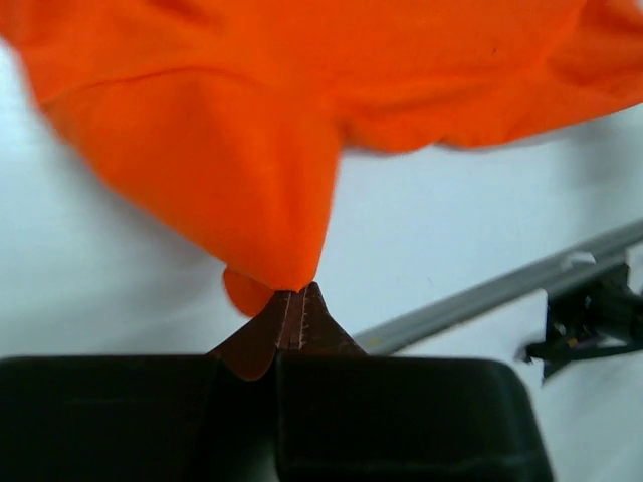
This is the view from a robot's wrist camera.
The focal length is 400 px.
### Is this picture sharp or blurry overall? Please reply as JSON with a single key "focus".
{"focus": "blurry"}

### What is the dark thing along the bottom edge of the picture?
The gripper's black fingers

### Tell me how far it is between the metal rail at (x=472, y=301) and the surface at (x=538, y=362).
approx. 157 millimetres

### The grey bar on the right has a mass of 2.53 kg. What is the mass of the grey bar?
2.53 kg

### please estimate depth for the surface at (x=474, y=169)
approx. 367 millimetres

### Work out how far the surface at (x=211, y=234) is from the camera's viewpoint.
approx. 214 millimetres

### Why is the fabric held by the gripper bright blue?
It's actually orange, not blue.

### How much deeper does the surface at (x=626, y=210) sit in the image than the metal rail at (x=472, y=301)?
approx. 132 millimetres

